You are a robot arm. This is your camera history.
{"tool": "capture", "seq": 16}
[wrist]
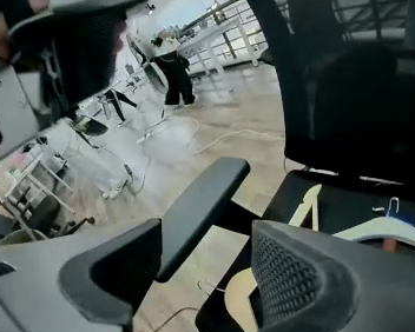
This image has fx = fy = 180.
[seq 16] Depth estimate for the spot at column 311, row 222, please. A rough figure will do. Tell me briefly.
I'd say 33 cm.
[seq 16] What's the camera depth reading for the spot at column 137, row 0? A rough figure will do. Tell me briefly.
Approximately 9 cm.
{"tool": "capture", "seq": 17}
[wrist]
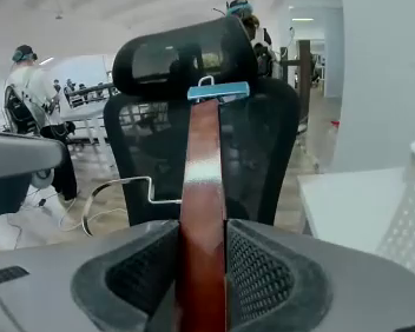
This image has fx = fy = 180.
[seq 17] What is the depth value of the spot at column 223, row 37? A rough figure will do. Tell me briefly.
Depth: 31 cm.
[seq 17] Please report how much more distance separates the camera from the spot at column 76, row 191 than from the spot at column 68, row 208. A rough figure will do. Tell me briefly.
Approximately 24 cm.
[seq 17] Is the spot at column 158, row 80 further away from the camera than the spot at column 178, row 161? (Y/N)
N
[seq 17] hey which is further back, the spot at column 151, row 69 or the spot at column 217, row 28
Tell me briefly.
I'd go with the spot at column 151, row 69.
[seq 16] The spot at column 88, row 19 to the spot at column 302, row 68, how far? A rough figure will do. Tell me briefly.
roughly 30 cm
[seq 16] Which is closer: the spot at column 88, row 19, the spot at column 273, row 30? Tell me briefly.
the spot at column 88, row 19
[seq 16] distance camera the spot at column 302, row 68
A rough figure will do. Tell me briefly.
Looks like 25 cm.
